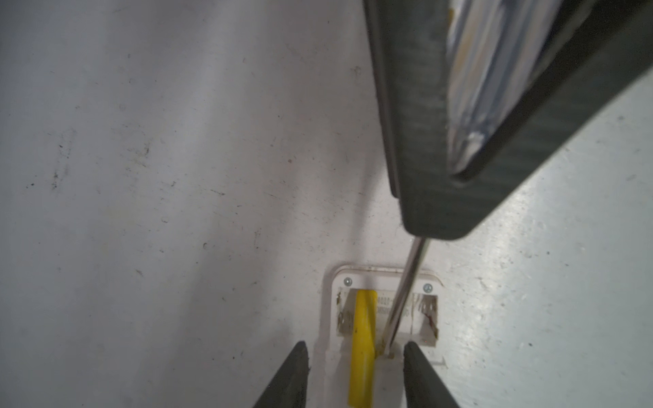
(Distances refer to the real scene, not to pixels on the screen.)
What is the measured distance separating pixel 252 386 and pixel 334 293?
70 mm

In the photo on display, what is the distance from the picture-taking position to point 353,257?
0.12 meters

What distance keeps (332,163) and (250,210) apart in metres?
0.05

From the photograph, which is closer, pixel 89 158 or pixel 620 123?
pixel 620 123

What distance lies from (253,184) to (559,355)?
170 millimetres

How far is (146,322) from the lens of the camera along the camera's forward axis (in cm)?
13.8

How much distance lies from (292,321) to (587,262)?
0.14 m

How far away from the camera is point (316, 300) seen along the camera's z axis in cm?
12.2

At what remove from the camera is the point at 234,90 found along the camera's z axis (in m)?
0.13

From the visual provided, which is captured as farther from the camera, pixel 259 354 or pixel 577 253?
pixel 259 354

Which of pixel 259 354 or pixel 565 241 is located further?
pixel 259 354

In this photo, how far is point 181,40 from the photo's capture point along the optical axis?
13.5 centimetres

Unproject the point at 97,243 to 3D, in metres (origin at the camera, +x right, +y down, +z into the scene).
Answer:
(-0.157, 0.013, 0.142)

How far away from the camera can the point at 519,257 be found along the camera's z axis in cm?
10.9

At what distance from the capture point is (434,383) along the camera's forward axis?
7.2 centimetres

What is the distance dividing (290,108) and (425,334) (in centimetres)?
13.1

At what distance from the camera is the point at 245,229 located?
12.8 centimetres

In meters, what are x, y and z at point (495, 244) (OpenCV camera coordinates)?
(0.070, 0.010, 0.110)

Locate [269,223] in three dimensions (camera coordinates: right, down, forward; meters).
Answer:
(-0.044, 0.001, 0.126)

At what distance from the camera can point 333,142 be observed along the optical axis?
0.397 ft

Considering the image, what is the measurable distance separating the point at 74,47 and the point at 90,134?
5.3 centimetres
